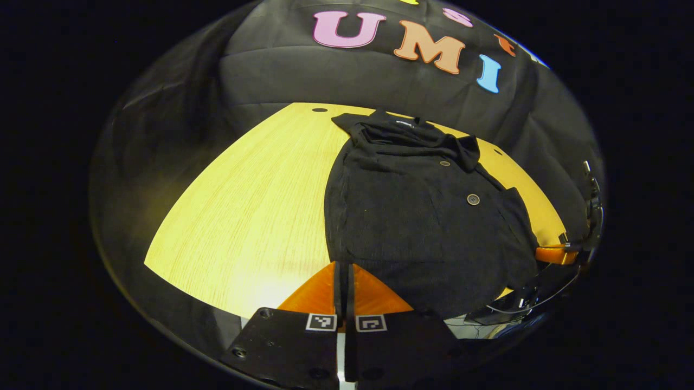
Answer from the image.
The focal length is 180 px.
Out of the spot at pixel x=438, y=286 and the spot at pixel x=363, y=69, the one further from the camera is the spot at pixel x=363, y=69.
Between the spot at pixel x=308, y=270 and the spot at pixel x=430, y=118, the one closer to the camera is the spot at pixel x=308, y=270.
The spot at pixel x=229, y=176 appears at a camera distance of 8.2 inches.
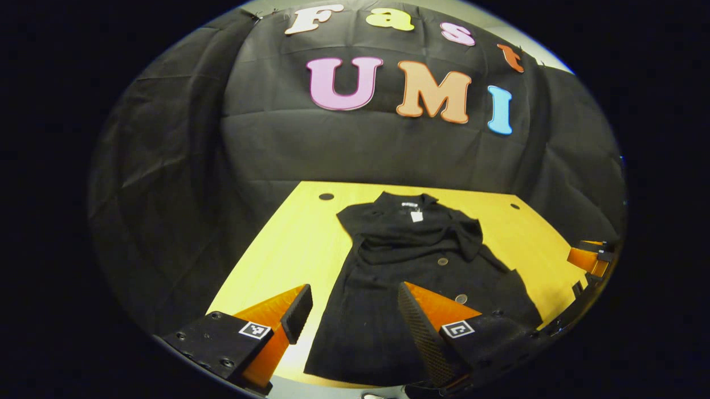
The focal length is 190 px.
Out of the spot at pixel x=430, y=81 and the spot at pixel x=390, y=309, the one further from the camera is the spot at pixel x=430, y=81.
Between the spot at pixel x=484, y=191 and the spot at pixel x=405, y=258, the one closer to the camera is the spot at pixel x=405, y=258.
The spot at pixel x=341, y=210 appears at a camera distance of 20.5 inches.
